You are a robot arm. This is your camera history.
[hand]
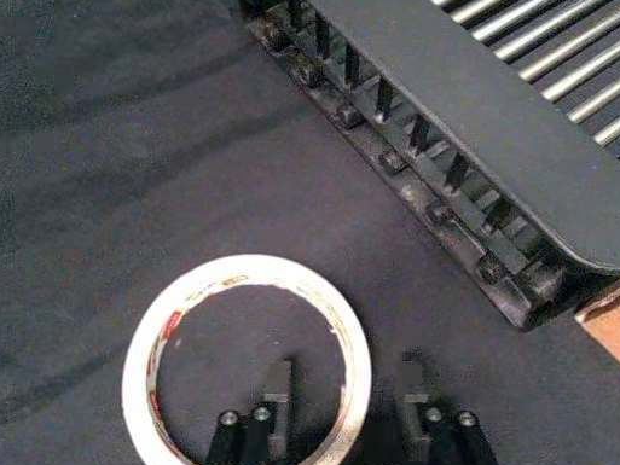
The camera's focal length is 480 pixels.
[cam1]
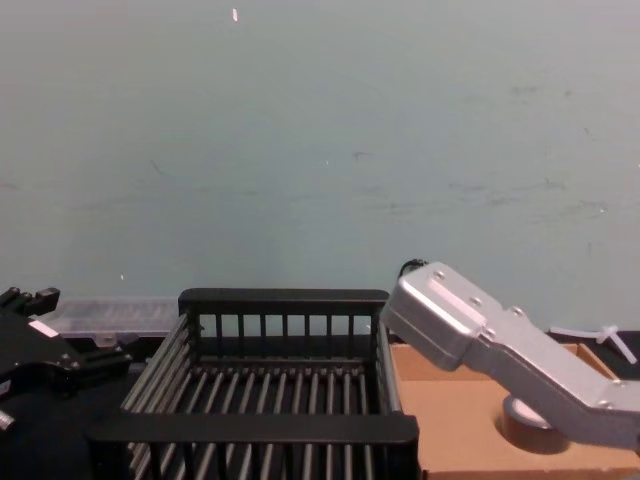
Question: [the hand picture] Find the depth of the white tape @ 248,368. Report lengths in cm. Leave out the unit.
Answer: 18.9

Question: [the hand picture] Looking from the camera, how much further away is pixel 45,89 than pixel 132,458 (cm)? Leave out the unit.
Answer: 8.5

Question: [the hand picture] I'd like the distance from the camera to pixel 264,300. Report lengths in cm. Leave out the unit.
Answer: 20.1

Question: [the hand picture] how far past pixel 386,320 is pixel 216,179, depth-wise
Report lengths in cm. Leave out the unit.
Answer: 3.5

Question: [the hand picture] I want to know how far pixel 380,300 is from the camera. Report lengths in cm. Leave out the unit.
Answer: 19.8

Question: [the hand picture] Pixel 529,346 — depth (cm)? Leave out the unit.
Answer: 18.6

